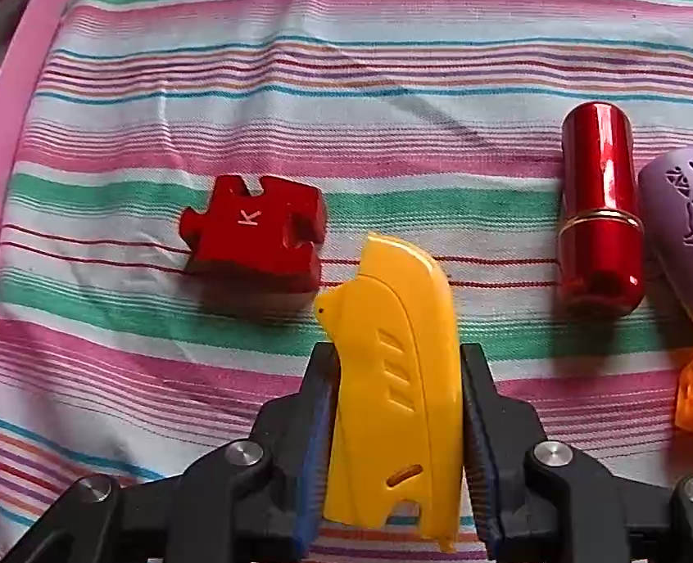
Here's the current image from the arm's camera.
point [529, 180] depth estimate (millimetres) = 159
range to point [586, 409] (millimetres) = 126
point [40, 98] depth estimate (millimetres) = 198
point [40, 98]–point [663, 137] distance (millimetres) = 274
distance point [529, 180] to point [57, 487] (millimetres) = 188
